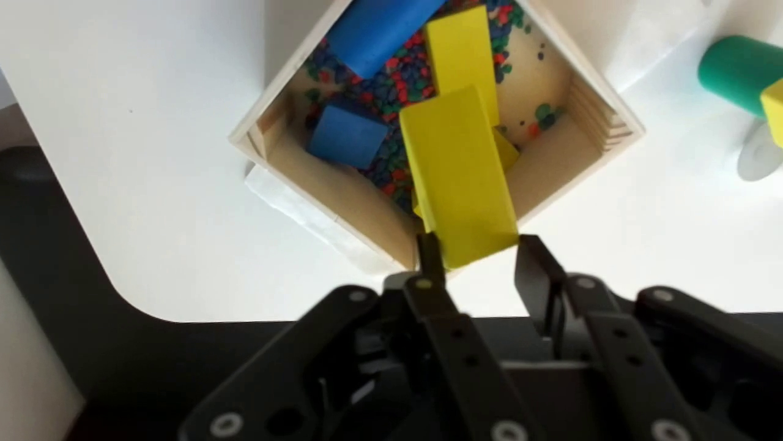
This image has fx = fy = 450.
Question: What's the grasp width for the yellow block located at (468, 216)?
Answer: About 3.2 cm

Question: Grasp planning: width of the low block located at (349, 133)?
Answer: About 3.7 cm

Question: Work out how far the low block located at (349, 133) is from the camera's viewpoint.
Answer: About 24.9 cm

